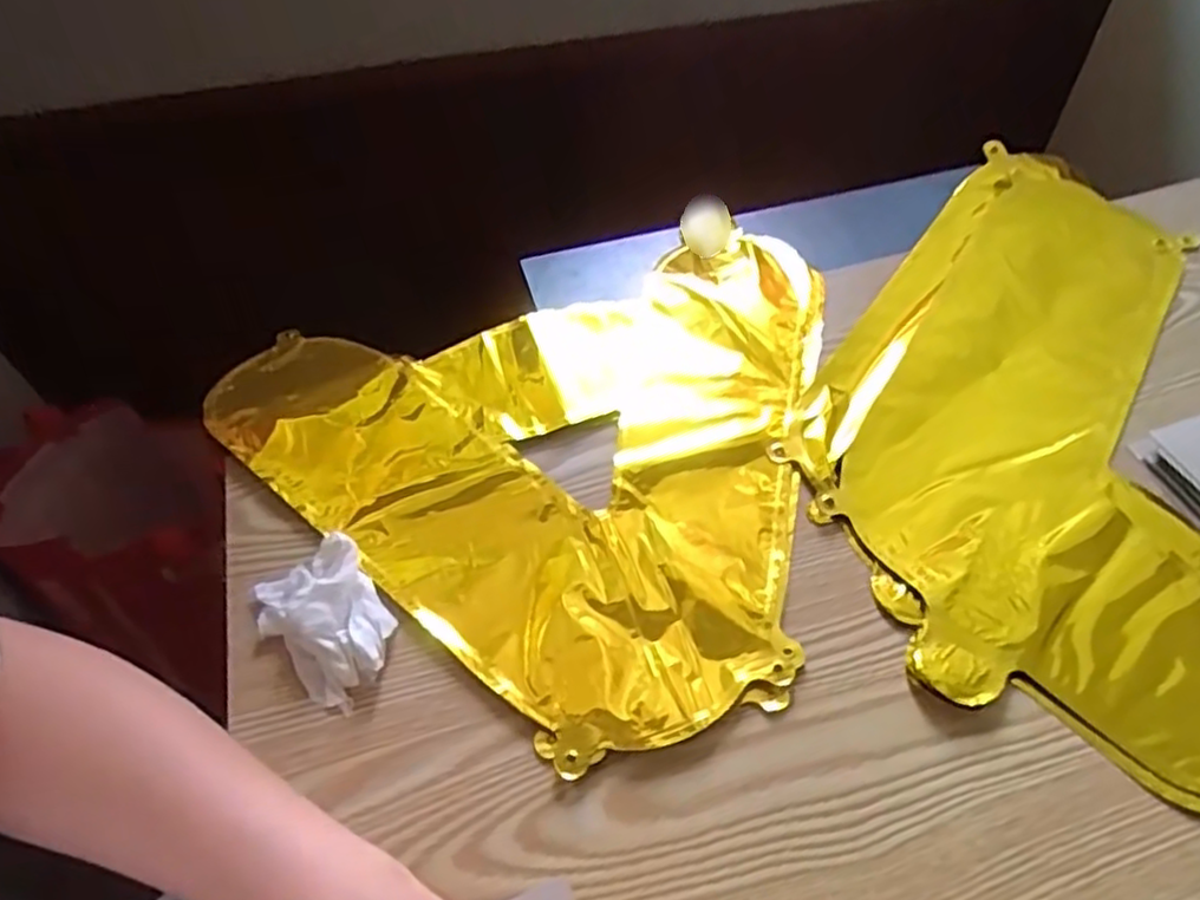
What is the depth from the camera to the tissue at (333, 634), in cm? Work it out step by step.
Edges: (258, 583), (351, 712)
Physical size parallel to the image plane ≈ 7.9 cm
Apparent size = √((351 − 258)² + (712 − 583)²) = 159 px
Focal length ≈ 800 px
Depth = focal length × physical size / apparent size = 800 × 7.9 / 159 = 39.7 cm
